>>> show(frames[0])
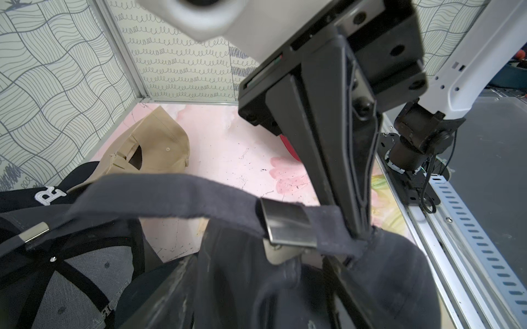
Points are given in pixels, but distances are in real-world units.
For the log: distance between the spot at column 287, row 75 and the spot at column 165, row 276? about 26.2 cm
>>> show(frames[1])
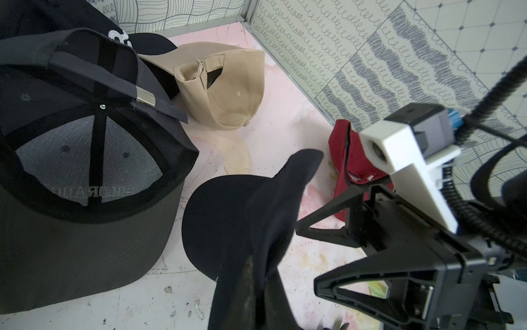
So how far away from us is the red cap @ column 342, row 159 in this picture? about 38.3 cm
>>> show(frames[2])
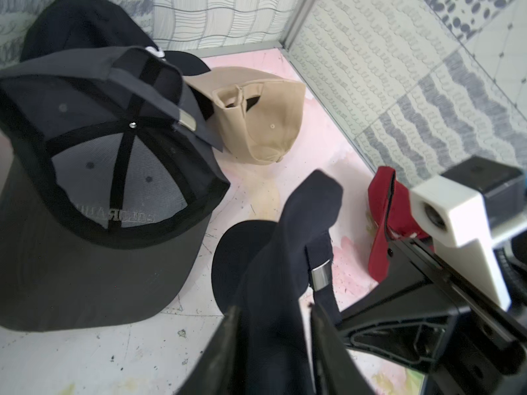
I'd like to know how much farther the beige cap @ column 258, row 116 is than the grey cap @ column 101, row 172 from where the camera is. about 12.5 cm
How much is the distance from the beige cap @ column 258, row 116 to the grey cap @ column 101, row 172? about 25.5 cm
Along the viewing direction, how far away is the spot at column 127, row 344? about 24.8 cm
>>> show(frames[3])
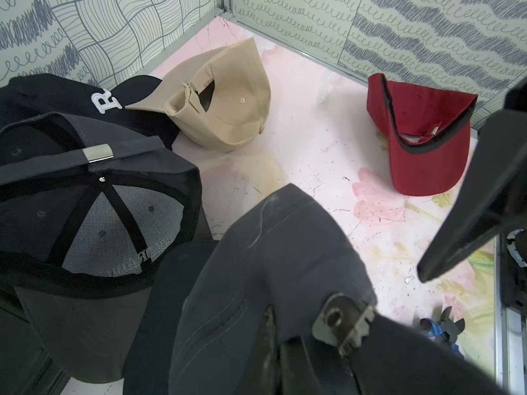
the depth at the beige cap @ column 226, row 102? about 40.1 cm
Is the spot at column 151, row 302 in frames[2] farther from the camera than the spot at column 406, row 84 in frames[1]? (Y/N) N
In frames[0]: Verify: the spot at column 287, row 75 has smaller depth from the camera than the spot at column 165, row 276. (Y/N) Y
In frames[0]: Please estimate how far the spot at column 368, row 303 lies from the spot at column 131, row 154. about 44.4 cm
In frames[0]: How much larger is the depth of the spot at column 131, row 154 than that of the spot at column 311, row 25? about 28.3 cm
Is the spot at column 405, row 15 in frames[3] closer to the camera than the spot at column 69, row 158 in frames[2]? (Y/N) N
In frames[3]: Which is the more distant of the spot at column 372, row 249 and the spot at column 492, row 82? the spot at column 492, row 82
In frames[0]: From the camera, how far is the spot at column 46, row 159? about 39.8 cm
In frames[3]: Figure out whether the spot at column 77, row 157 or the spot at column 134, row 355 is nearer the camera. the spot at column 77, row 157
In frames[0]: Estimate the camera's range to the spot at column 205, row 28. about 6.8 cm
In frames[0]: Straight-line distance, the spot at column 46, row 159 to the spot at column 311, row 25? about 57.7 cm
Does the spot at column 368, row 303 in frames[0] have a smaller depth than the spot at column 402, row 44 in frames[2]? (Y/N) Y
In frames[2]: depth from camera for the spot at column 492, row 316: about 13.6 cm
